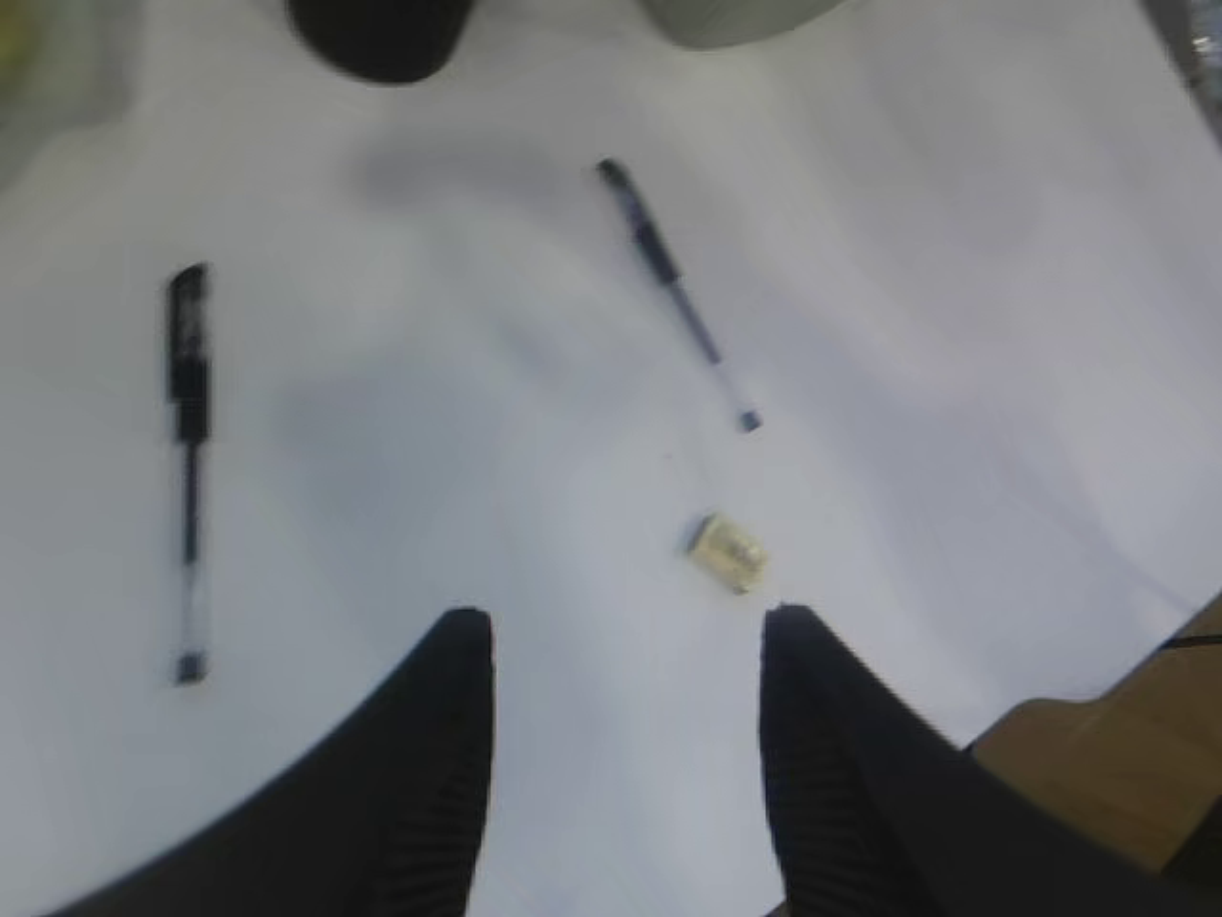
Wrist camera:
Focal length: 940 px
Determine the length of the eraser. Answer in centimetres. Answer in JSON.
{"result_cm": 3.7}
